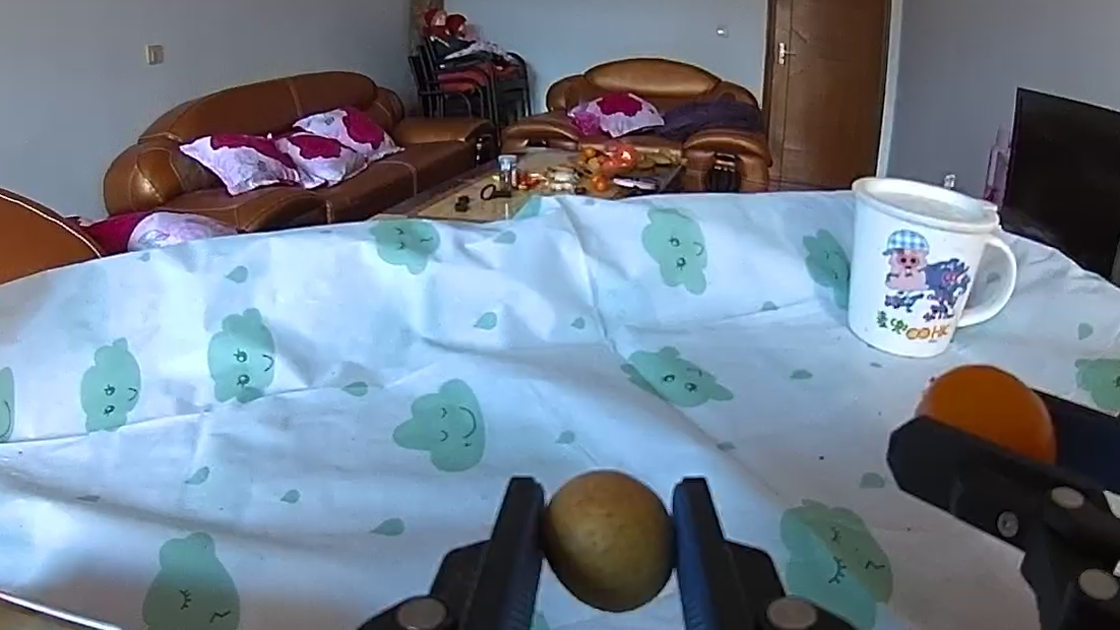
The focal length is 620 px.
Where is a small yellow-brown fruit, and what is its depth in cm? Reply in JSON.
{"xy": [605, 537], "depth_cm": 10.4}
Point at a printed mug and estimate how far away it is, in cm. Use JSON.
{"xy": [927, 244], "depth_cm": 32.0}
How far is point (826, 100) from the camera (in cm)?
386.9
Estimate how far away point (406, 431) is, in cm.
28.3
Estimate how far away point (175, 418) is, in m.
0.27
